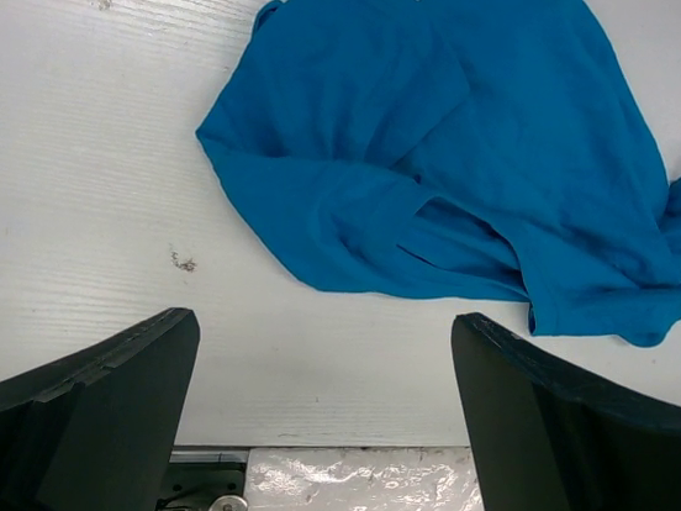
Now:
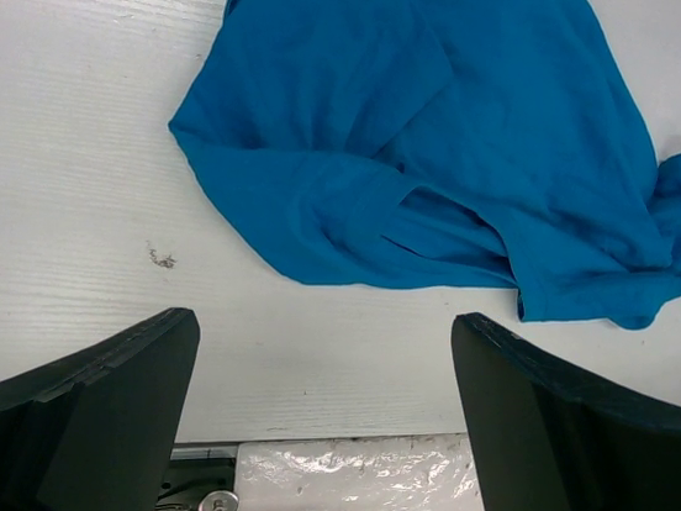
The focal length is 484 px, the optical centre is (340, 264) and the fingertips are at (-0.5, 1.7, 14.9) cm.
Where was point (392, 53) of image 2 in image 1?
[412, 69]
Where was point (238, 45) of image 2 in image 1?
[265, 58]
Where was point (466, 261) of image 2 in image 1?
[480, 272]
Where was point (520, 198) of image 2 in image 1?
[532, 212]
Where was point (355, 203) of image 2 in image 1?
[373, 212]
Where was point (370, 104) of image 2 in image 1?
[389, 117]
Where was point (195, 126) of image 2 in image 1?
[221, 134]
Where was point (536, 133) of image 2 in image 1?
[549, 150]
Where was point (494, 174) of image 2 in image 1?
[507, 188]
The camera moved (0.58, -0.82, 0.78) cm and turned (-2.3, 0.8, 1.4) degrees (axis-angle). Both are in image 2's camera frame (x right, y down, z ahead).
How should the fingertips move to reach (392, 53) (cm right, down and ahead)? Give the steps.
In image 1: (412, 69)
Lens distortion: small
Corrected for the turn = (412, 69) rotated by (2.3, -0.8, -1.4) degrees = (401, 45)
Disparity in x = 401 − 392 = 9 px, too small to triangulate
Depth by eye ≈ 28.4 cm
Right of the camera = (x − centre x) × depth ÷ focal length = (392 − 340) × 28.4 ÷ 484 = 3.1 cm
Down from the camera = (y − centre y) × depth ÷ focal length = (53 − 264) × 28.4 ÷ 484 = -12.4 cm
From the fingertips = (right, down, depth) − fingertips = (3.1, -12.4, 28.4) − (-0.5, 1.7, 14.9) = (3.6, -14.1, 13.5) cm
Would closing now pinch that exact spot? no
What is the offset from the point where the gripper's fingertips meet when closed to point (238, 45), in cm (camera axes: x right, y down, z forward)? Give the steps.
In image 1: (265, 58)
Lens distortion: small
Corrected for the turn = (265, 58) rotated by (2.3, -0.8, -1.4) degrees = (251, 36)
Disparity in x = 251 − 238 = 13 px
Pixels from centre = 251 − 340 = -89 px
Depth = (focal length × move right − pixels from centre × move ahead) ÷ disparity = (484 × 0.58 − (-89) × 0.78) ÷ 13 = (280.72 − (-69.42)) ÷ 13 = 350.14 ÷ 13 = 26.9 cm
Right of the camera = (x − centre x) × depth ÷ focal length = (238 − 340) × 26.9 ÷ 484 = -5.7 cm
Down from the camera = (y − centre y) × depth ÷ focal length = (45 − 264) × 26.9 ÷ 484 = -12.2 cm
From the fingertips = (right, down, depth) − fingertips = (-5.7, -12.2, 26.9) − (-0.5, 1.7, 14.9) = (-5.2, -13.9, 12.0) cm
Would closing now pinch that exact spot? no
